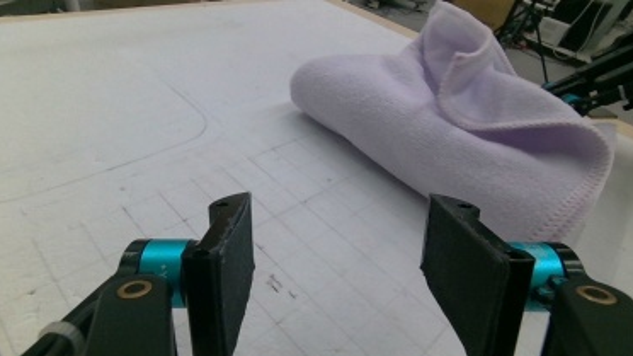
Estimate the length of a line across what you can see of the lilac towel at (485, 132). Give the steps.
True size ≈ 15.6 cm
Endpoints: (377, 56), (590, 206)
Size in the image = √((590 − 377)² + (206 − 56)²) = 261 px
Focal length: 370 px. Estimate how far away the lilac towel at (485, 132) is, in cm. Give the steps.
Distance = focal length × true size / size in the image = 370 × 15.6 / 261 = 22.1 cm
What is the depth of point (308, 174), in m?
0.227
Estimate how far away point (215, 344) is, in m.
0.072
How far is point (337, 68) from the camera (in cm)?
24.4
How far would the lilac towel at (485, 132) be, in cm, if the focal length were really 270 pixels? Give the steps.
Distance = focal length × true size / size in the image = 270 × 15.6 / 261 = 16.1 cm
